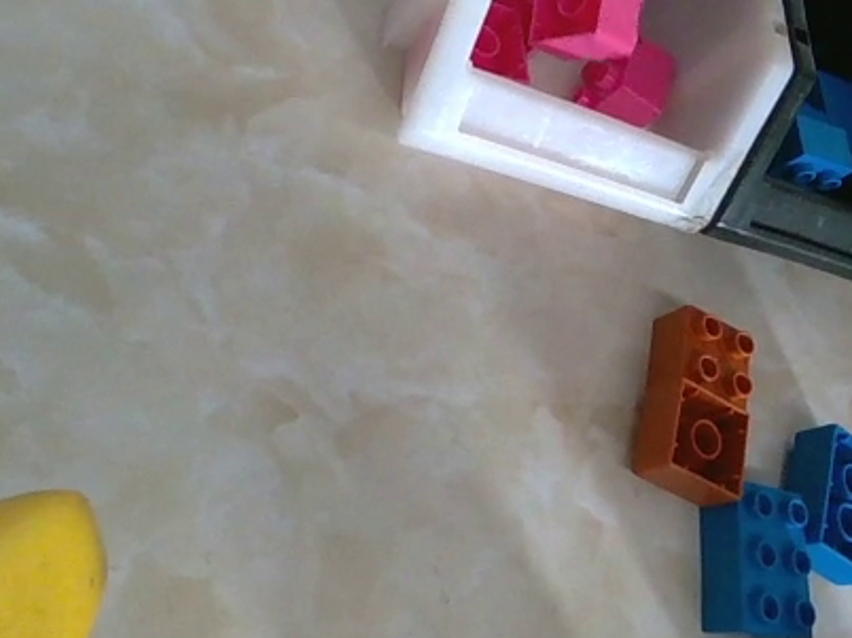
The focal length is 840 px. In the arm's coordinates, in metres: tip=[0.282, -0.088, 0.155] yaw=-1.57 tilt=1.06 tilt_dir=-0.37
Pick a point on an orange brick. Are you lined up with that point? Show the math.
Orange brick: at (698, 395)
Going straight down, the gripper lands at: (193, 610)
Gap right in the image ≈ 0.147 m
Gap up in the image ≈ 0.073 m
Image right, in the arm's axes = (cos(yaw), sin(yaw)) = (cos(-1.57), sin(-1.57)) = (0.001, -1.000)
Image up, in the arm's axes = (-sin(yaw), cos(yaw)) = (1.000, 0.001)
Move = gap right × image right + gap up × image up = 0.147 × (0.001, -1.000) + 0.073 × (1.000, 0.001) = (0.073, -0.147) m
New position = tip + move = (0.282, -0.088) + (0.073, -0.147) = (0.355, -0.235) m
Length of the move = √(0.073² + (-0.147)²) = 0.164 m
Lined up (within 0.02 m)? 0.164 ≥ 0.02, so no
